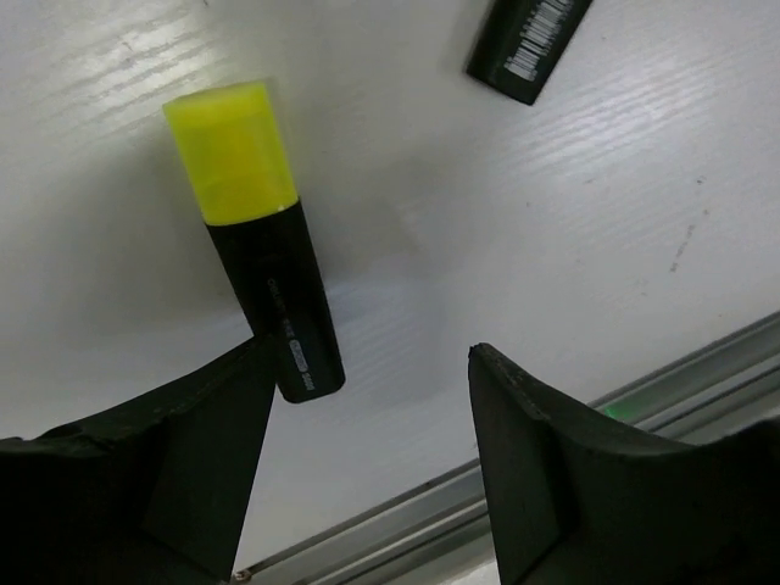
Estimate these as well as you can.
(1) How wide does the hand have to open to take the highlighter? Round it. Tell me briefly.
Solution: 3 centimeters or so.
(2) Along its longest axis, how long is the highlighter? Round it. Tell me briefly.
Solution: 10 centimeters, roughly.
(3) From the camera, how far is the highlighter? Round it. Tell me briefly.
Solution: Estimated at 12 centimeters.
